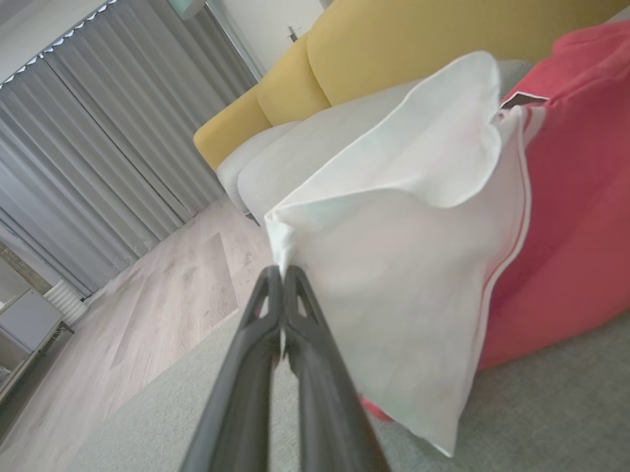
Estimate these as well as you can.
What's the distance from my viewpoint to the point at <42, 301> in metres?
2.19

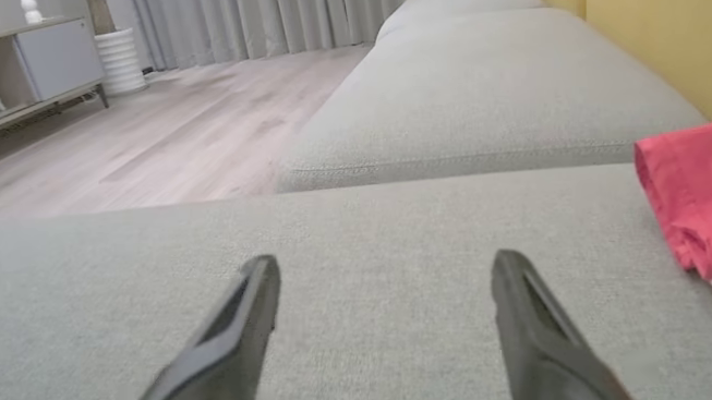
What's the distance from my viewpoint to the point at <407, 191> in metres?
0.45

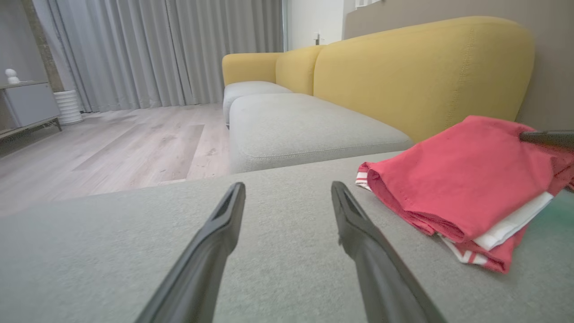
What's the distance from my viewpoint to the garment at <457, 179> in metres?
0.25

